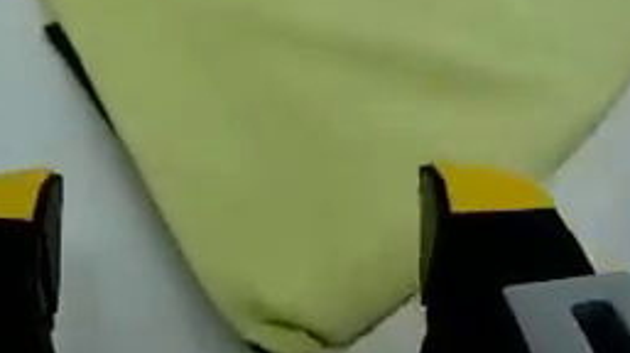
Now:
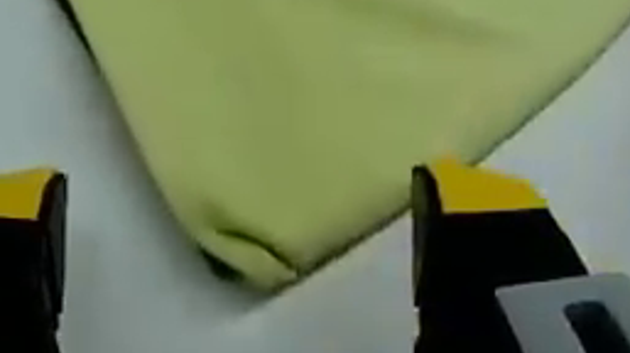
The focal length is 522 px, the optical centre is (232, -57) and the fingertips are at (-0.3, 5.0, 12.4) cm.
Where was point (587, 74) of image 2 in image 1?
[608, 117]
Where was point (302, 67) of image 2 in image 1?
[326, 133]
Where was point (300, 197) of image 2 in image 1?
[328, 270]
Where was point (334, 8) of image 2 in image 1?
[355, 67]
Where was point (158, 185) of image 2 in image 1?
[196, 276]
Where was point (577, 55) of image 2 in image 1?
[598, 97]
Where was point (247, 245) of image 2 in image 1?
[287, 331]
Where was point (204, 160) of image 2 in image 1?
[235, 242]
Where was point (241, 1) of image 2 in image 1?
[262, 66]
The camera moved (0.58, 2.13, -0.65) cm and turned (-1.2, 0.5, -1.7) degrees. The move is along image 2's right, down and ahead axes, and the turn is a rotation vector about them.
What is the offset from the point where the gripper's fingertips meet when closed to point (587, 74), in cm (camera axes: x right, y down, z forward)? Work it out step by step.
In image 1: (608, 117)
Lens distortion: too large to triangulate
Depth by eye ≈ 21.0 cm
Right of the camera ≈ 17.7 cm
Down from the camera ≈ 6.6 cm
From the fingertips = (right, down, depth) − fingertips = (17.7, 6.6, 21.0) − (-0.3, 5.0, 12.4) = (18.0, 1.6, 8.6) cm
Would the fingertips close on that exact spot? no
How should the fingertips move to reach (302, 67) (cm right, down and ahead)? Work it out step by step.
In image 1: (326, 133)
Lens distortion: too large to triangulate
Depth by eye ≈ 18.9 cm
Right of the camera = (x − centre x) × depth / focal length = (302 − 232) × 18.9 / 522 = 2.5 cm
Down from the camera = (y − centre y) × depth / focal length = (67 − (-57)) × 18.9 / 522 = 4.5 cm
From the fingertips = (right, down, depth) − fingertips = (2.5, 4.5, 18.9) − (-0.3, 5.0, 12.4) = (2.8, -0.5, 6.5) cm
Would the fingertips close on that exact spot? no
